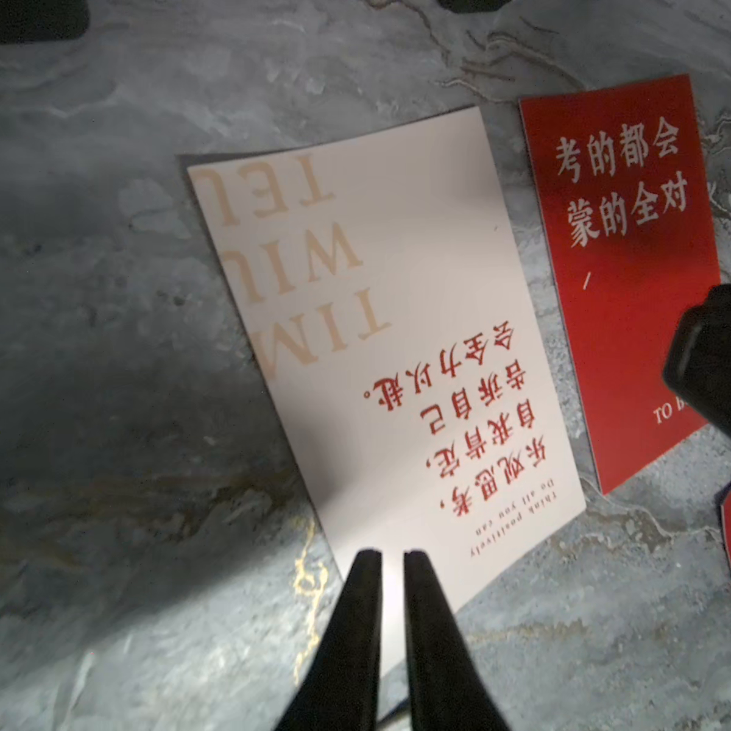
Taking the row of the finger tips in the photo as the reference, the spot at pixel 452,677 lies below it.
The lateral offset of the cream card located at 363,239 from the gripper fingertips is 1 cm to the left.
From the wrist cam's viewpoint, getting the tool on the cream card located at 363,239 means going up.
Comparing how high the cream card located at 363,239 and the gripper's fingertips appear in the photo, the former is higher.
